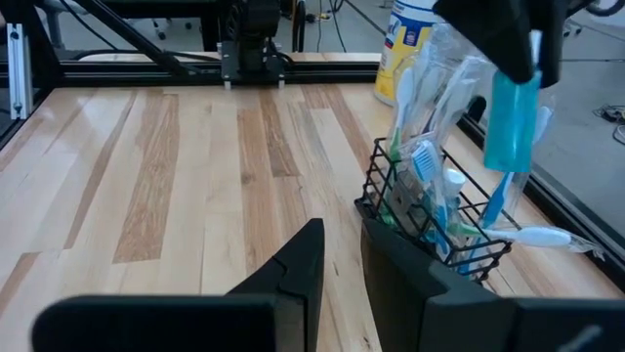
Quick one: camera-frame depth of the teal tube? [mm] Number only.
203

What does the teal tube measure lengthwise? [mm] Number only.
56

